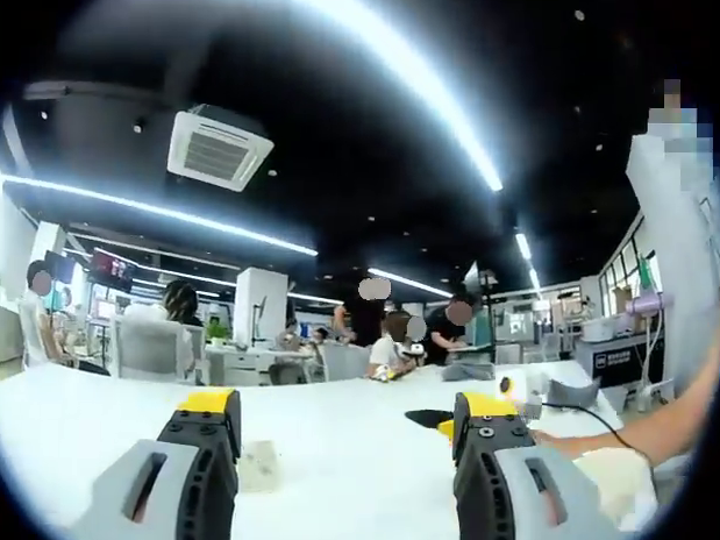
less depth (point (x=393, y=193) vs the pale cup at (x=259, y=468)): The pale cup at (x=259, y=468)
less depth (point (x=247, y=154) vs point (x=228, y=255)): Point (x=247, y=154)
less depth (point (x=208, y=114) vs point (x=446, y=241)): Point (x=208, y=114)
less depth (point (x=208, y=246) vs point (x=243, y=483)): Point (x=243, y=483)
